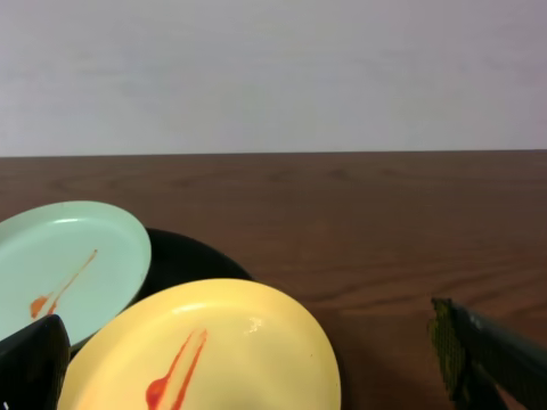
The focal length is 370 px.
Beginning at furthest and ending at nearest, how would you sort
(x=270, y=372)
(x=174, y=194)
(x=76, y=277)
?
(x=174, y=194)
(x=76, y=277)
(x=270, y=372)

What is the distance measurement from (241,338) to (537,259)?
312 millimetres

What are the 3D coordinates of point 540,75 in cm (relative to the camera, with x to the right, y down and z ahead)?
(39.7, -19.3, 58.6)

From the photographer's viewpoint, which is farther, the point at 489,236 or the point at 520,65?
the point at 520,65

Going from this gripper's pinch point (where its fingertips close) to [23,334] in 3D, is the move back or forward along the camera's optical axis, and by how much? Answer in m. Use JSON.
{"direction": "back", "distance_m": 0.018}

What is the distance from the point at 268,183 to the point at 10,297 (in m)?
0.330

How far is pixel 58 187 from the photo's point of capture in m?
0.507

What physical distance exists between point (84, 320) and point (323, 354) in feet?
0.621

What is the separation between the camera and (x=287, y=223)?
0.436m

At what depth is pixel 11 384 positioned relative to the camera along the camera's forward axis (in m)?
0.070

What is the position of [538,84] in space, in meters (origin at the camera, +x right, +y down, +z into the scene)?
(0.398, -0.182, 0.592)

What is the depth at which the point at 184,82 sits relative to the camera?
0.559m

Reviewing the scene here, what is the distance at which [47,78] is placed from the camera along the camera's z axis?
0.546 meters

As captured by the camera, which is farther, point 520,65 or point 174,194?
point 520,65

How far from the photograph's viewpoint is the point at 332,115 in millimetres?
598

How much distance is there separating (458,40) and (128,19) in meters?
0.477

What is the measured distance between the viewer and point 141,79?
1.814 feet

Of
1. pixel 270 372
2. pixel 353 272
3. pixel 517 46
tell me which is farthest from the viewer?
pixel 517 46

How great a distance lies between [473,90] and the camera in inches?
23.28

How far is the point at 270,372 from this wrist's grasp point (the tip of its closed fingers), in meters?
0.171

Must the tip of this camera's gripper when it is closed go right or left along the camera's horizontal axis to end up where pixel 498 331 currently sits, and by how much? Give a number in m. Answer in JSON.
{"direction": "right", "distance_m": 0.054}

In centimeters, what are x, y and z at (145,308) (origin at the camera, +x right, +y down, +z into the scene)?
(-10.1, 8.1, 28.4)

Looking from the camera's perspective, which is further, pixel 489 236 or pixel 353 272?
pixel 489 236

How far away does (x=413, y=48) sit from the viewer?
1.823ft

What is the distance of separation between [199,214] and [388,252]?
0.219 meters

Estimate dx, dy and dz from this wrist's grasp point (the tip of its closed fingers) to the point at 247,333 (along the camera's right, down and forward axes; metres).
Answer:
(-0.010, 0.061, 0.180)

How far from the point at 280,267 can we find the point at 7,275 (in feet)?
0.847
